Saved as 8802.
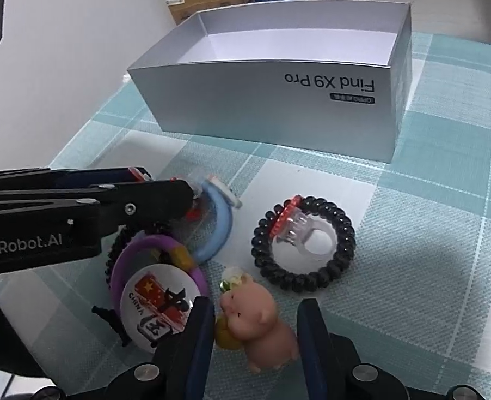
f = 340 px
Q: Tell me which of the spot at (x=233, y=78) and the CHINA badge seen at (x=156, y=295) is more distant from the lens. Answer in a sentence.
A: The spot at (x=233, y=78) sits farther back.
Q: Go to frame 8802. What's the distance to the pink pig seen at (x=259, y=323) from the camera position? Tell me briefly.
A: Around 10.5 cm.
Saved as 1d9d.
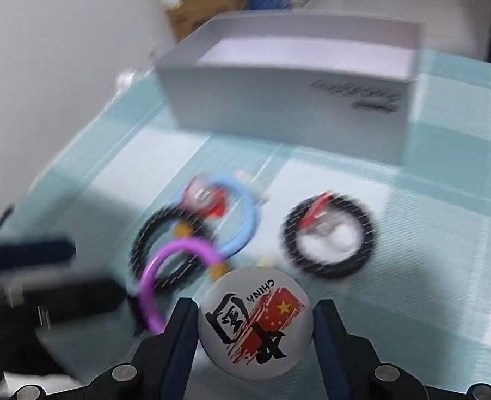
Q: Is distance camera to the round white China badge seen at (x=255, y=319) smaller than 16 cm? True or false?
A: true
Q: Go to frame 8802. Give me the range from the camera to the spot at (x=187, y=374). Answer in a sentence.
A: It's 7.4 cm away.
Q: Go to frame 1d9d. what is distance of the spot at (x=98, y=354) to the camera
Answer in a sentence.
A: The camera is 15.9 cm from the spot at (x=98, y=354).
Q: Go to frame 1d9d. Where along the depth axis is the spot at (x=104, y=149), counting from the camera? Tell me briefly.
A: 28.6 cm, roughly.
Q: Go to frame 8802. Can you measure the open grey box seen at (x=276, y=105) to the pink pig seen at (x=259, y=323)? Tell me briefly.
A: Looks like 12.5 cm.
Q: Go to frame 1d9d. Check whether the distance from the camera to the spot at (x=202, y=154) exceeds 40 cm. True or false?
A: false
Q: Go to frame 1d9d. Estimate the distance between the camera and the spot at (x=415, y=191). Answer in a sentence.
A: The camera is 17.9 cm from the spot at (x=415, y=191).
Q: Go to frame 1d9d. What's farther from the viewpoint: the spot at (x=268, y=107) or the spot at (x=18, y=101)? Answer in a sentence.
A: The spot at (x=18, y=101) is more distant.
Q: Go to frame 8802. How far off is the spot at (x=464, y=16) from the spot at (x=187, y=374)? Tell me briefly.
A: Estimated: 155.4 cm.
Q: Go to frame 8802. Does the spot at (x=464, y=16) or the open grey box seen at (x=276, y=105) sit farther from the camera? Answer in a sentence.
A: It would be the spot at (x=464, y=16).
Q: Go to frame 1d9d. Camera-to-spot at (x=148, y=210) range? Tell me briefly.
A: About 22.1 cm.
